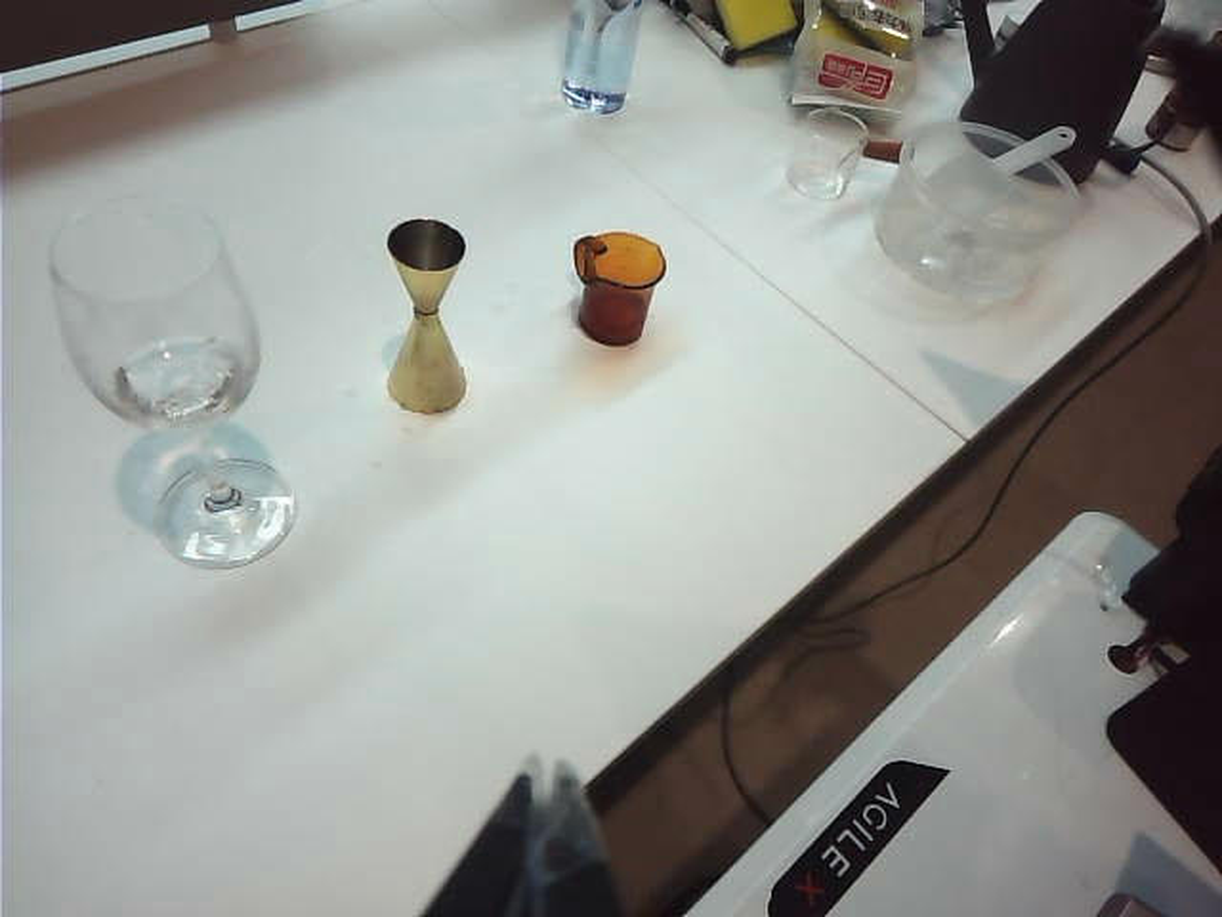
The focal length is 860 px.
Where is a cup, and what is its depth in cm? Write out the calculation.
Location: (621, 266)
Opposite edges: (617, 231), (626, 342)
Size in pixels = √((626 - 617)² + (342 - 231)²) = 111 px
Real size ≈ 8.0 cm
Depth = focal length · real size / size in pixels = 860 · 8.0 / 111 = 62.0 cm
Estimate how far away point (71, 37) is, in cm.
69.3
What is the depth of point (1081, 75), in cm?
77.0
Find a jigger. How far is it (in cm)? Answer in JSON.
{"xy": [426, 383], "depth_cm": 56.8}
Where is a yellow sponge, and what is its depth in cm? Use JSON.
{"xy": [757, 29], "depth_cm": 90.1}
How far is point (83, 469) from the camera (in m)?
0.519
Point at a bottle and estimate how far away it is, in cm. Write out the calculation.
Location: (613, 48)
Opposite edges: (567, 49), (633, 59)
Size in pixels = √((633 - 567)² + (59 - 49)²) = 67 px
Real size ≈ 6.0 cm
Depth = focal length · real size / size in pixels = 860 · 6.0 / 67 = 77.0 cm
